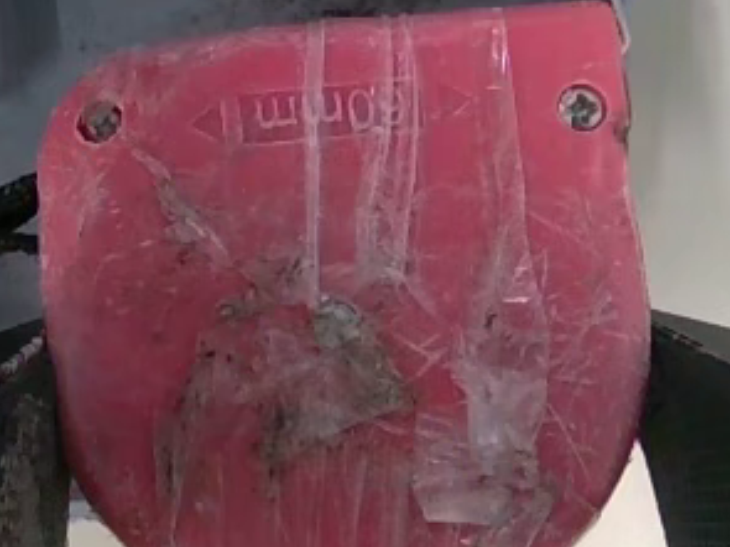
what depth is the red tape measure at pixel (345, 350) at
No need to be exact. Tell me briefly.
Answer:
The red tape measure at pixel (345, 350) sits 9 cm from the camera.
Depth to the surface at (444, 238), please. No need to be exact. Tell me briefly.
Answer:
The distance from the camera to the surface at (444, 238) is 9 cm.
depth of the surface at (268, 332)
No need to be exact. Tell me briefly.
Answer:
The distance between the lens and the surface at (268, 332) is 9 cm.
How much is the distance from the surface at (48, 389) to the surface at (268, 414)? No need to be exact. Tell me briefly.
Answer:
From the surface at (48, 389) to the surface at (268, 414) it is 2 cm.
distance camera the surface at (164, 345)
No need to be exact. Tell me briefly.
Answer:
In this image, the depth of the surface at (164, 345) is roughly 9 cm.
